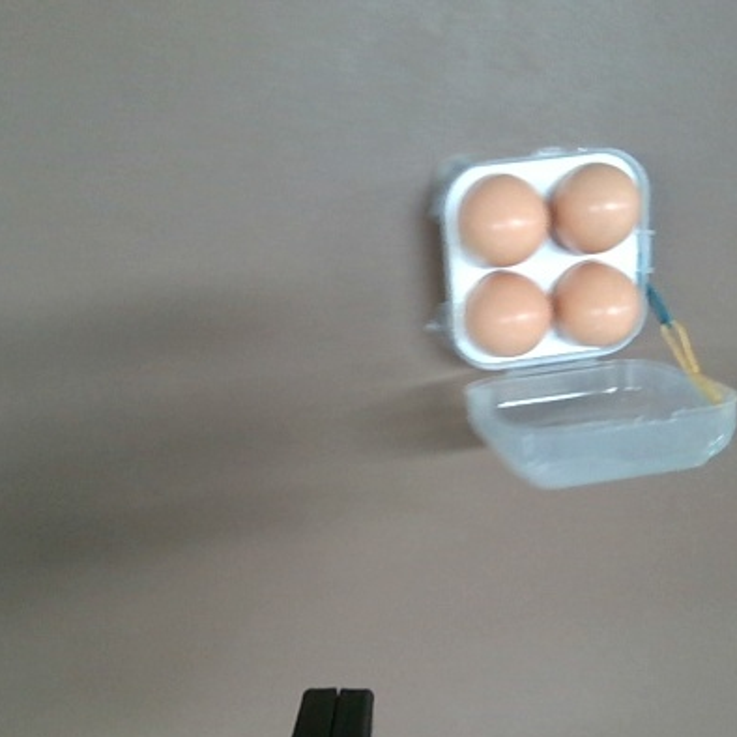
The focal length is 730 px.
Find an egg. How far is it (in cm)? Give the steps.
Location: (504, 214)
Edge pixels: (469, 188), (532, 252)
Apparent size = sqrt((532 - 469)^2 + (252 - 188)^2) = 90 px
True size ≈ 4.2 cm
Distance = focal length * true size / apparent size = 730 * 4.2 / 90 = 34.1 cm
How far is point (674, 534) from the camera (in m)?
0.468
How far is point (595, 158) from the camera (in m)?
0.348
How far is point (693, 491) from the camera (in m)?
0.458
